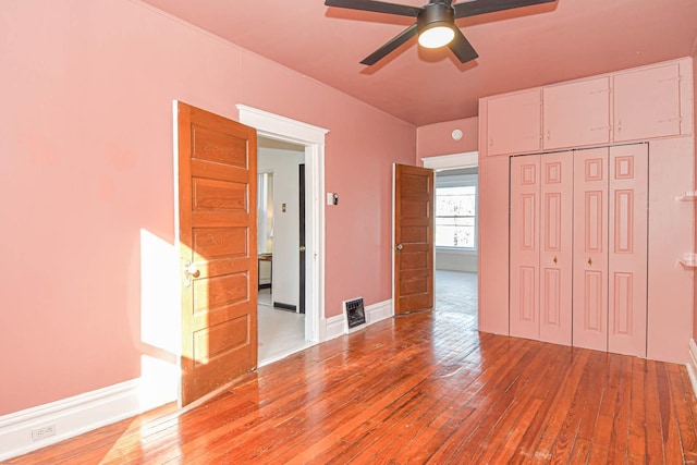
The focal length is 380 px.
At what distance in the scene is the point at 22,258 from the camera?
2146 mm

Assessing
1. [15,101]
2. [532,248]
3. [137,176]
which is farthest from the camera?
[532,248]

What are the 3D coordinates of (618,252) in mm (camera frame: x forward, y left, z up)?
(3838, -2707, -197)

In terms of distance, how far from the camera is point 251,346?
10.8ft

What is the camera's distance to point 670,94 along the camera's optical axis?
358cm

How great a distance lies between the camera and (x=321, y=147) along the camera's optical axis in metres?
4.20

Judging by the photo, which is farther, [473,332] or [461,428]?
[473,332]

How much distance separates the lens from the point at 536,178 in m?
4.28

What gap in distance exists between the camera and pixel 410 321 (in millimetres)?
5062

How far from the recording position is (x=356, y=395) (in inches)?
114

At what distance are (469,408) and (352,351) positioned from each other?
1.47 m

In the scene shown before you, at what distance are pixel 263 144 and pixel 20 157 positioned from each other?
3.62 m

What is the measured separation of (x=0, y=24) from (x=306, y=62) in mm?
2203

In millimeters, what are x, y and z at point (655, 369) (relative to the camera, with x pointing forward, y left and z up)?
(3416, -2741, -1227)

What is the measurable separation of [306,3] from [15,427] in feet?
10.3

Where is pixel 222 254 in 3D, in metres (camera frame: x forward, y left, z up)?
(3.01, 0.99, -0.17)

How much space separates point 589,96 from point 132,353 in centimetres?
473

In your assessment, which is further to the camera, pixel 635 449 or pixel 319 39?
pixel 319 39

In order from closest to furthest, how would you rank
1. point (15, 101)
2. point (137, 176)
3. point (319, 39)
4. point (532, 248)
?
point (15, 101) → point (137, 176) → point (319, 39) → point (532, 248)

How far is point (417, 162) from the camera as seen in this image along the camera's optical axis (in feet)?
19.5

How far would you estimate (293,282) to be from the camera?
5742 millimetres

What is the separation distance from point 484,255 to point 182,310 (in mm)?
3446

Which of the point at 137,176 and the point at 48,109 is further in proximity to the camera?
the point at 137,176
